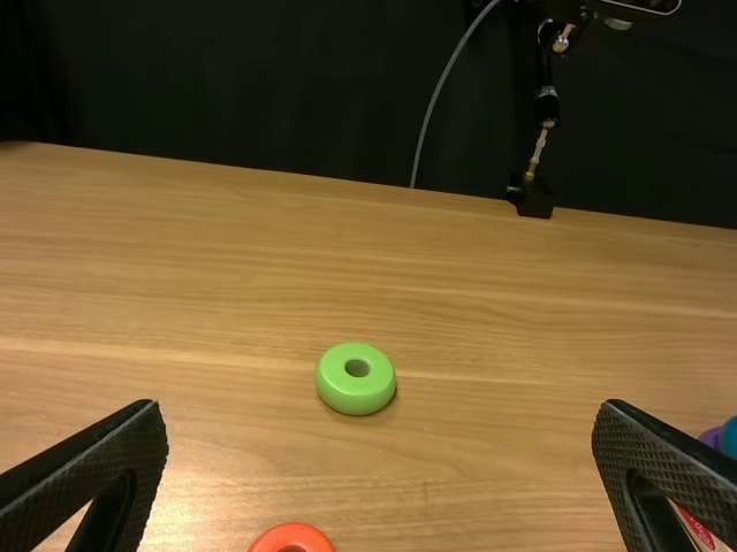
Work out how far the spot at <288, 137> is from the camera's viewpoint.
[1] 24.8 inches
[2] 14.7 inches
1

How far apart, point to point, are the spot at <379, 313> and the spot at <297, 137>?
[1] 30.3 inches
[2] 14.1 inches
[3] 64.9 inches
2

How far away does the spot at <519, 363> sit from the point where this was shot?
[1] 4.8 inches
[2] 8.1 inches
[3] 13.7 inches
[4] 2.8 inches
3

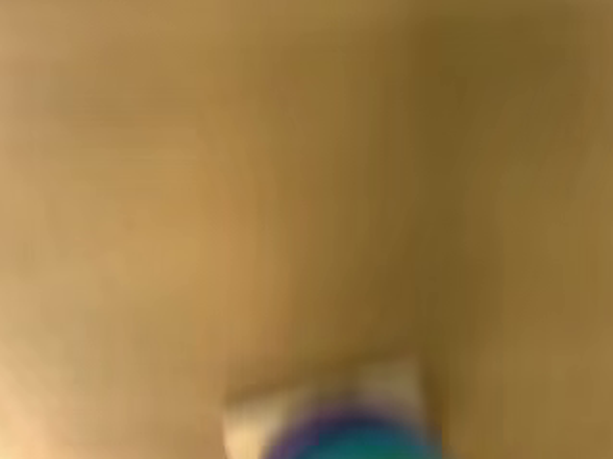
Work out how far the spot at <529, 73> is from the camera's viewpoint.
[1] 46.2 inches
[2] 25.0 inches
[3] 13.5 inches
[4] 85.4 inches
3

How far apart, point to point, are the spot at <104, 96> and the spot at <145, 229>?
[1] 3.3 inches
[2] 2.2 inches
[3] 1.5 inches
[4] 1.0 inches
2

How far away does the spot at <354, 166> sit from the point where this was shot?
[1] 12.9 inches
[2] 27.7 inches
1

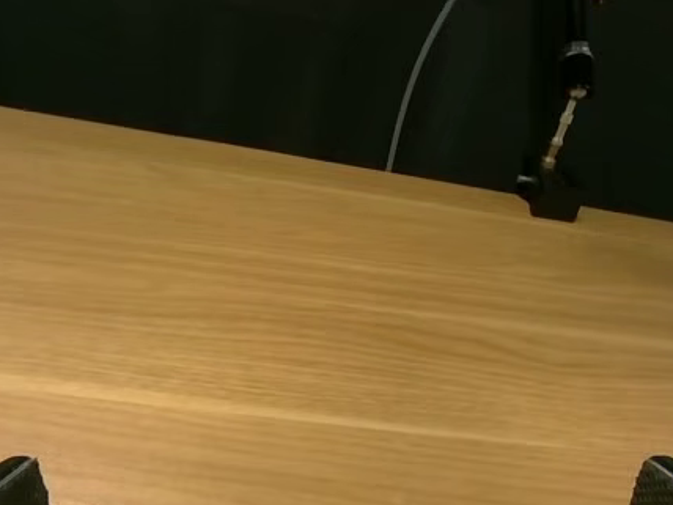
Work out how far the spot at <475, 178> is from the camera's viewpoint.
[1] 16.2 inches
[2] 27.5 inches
2

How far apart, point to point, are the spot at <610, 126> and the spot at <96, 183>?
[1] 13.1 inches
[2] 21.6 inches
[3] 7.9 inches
2

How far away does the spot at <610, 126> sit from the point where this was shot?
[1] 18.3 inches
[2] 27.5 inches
2

